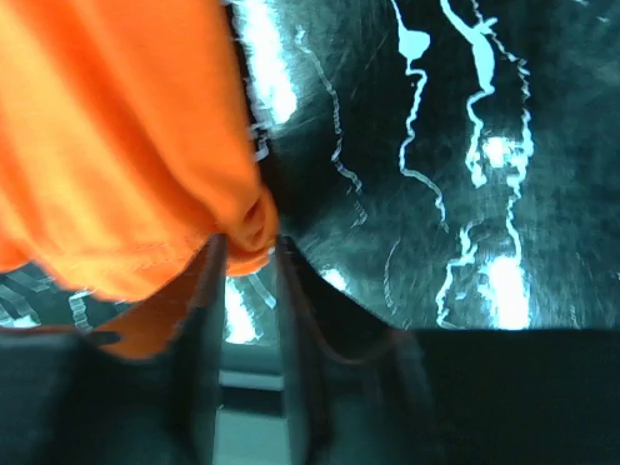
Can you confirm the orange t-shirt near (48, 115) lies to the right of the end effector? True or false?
False.

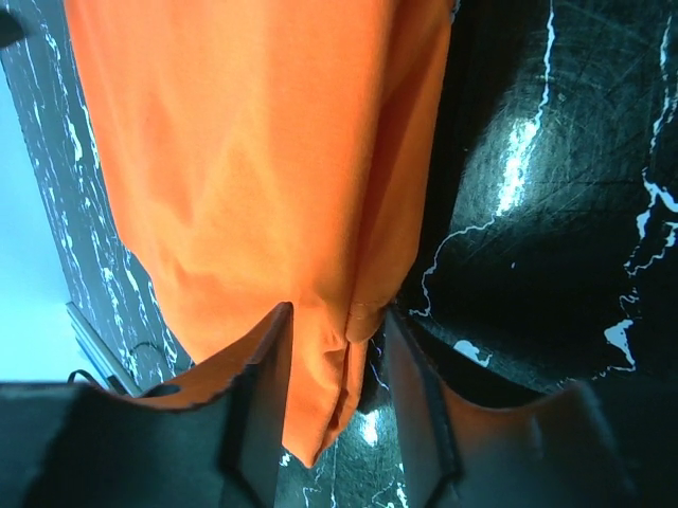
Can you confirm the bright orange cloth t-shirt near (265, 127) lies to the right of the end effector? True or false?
False.

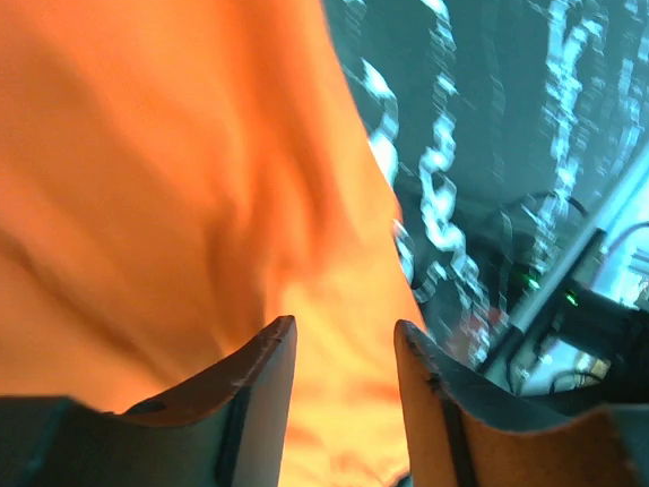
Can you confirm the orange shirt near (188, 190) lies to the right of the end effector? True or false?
False.

